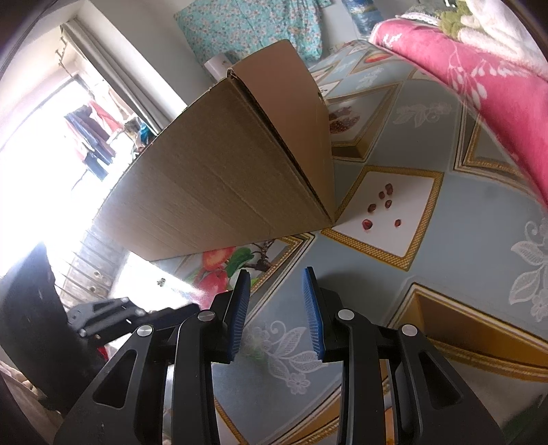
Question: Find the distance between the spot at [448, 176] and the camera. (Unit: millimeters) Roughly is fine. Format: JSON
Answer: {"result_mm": 101}

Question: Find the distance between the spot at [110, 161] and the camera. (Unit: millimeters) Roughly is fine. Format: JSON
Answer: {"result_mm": 1588}

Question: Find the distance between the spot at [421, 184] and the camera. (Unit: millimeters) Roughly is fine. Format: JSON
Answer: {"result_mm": 115}

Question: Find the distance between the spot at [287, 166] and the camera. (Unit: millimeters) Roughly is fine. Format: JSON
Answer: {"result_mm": 105}

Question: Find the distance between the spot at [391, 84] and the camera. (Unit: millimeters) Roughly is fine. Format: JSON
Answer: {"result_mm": 189}

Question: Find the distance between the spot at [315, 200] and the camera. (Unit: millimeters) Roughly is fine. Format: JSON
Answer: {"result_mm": 126}

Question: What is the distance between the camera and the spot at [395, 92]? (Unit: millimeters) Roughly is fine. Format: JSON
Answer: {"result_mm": 177}

